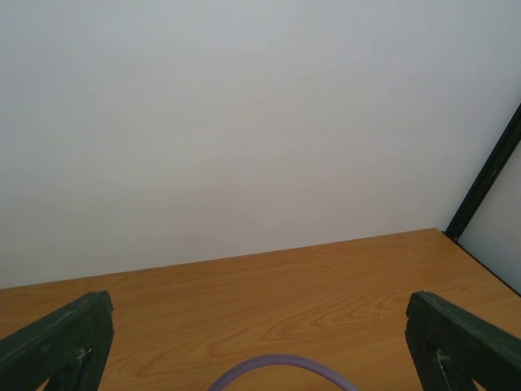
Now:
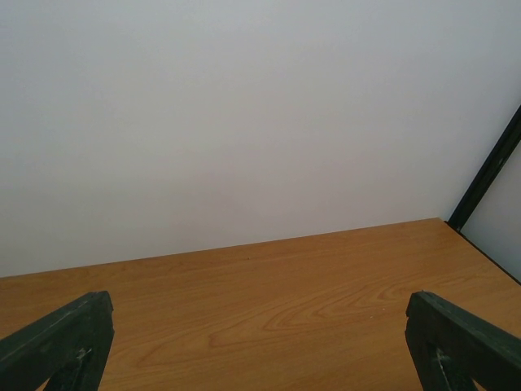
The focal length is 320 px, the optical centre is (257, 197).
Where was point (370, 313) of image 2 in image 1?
[368, 322]
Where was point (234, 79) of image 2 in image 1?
[234, 96]
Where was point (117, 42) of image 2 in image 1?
[122, 63]
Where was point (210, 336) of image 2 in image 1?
[210, 346]
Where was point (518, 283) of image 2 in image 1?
[515, 292]
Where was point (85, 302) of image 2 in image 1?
on the gripper
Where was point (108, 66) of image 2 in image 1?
[113, 85]
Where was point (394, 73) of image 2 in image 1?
[387, 89]
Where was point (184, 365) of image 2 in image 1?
[184, 374]
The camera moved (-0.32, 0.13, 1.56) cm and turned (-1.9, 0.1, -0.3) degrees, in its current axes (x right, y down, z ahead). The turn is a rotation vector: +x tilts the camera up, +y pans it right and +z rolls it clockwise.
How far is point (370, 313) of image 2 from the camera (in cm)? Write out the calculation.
In image 1: (368, 322)
Lens distortion: small
Without the rotation = (368, 322) rotated by (1.9, -0.1, 0.3) degrees = (365, 310)
Shift in x = 365 - 370 = -5 px, too small to triangulate
Depth ≈ 57.8 cm
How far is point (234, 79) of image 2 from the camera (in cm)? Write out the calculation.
In image 1: (234, 96)
Lens distortion: small
Without the rotation = (234, 96) rotated by (1.9, -0.1, 0.3) degrees = (234, 84)
Shift in y = 84 - 79 = 5 px, too small to triangulate
Depth ≈ 45.9 cm
